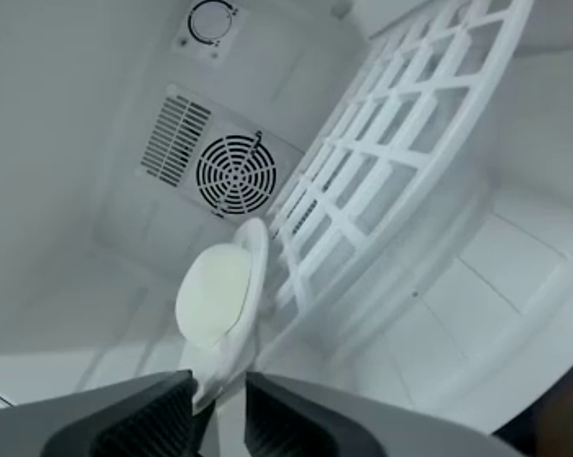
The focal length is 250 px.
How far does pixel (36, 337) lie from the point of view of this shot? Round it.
The camera is 13 centimeters from pixel (36, 337).
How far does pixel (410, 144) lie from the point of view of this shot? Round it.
The camera is 10 centimeters from pixel (410, 144).
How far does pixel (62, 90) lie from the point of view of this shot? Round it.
The camera is 12 centimeters from pixel (62, 90).
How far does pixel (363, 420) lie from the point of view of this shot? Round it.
The camera is 6 centimeters from pixel (363, 420).
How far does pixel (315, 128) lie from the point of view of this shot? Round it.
The camera is 25 centimeters from pixel (315, 128).
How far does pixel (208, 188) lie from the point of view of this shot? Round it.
The camera is 25 centimeters from pixel (208, 188).
